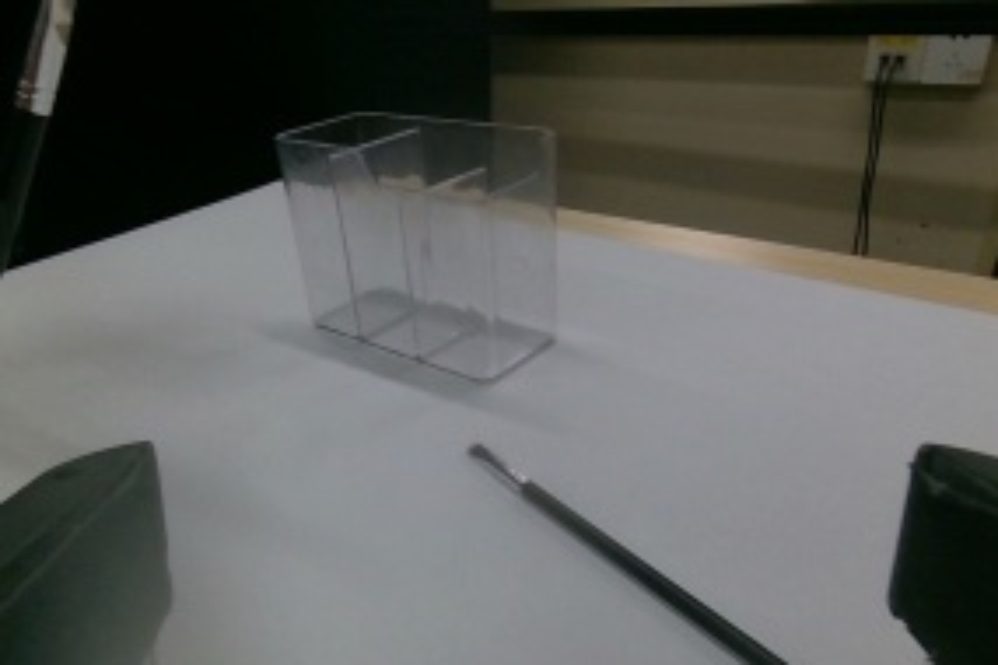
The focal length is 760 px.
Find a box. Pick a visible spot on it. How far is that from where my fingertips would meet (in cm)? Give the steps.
Where the fingertips would meet: at (521, 463), depth ≈ 11.2 cm
Box: at (453, 257), depth ≈ 31.8 cm
Ahead = object depth − fingertip depth = 31.8 − 11.2 = 20.6 cm
Right of the fingertips ≈ -1.2 cm
Down from the fingertips ≈ -7.4 cm
Distance = √(ahead² + right² + down²) = √(20.6² + (-1.2)² + (-7.4)²) = 21.9 cm
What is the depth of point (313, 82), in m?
1.08
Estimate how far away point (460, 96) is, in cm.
136.5
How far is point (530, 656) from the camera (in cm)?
21.4
